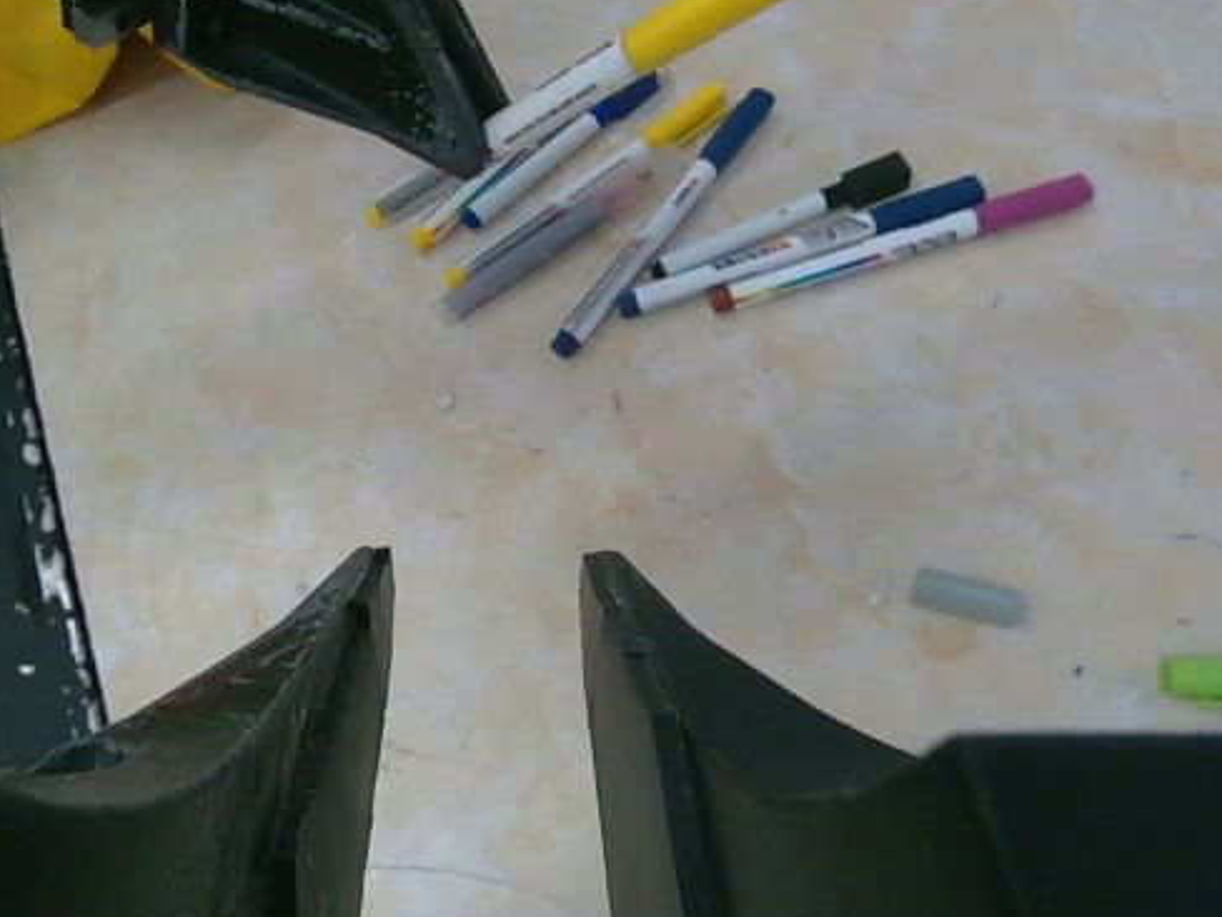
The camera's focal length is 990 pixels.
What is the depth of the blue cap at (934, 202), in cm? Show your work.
True size ≈ 4.2 cm
Endpoints: (872, 222), (982, 187)
Size in the image = √((982 − 872)² + (222 − 187)²) = 115 px
Depth = focal length × true size / size in the image = 990 × 4.2 / 115 = 36.2 cm
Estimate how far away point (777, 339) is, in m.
0.366
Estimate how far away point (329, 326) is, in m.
0.415
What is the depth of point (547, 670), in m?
0.335
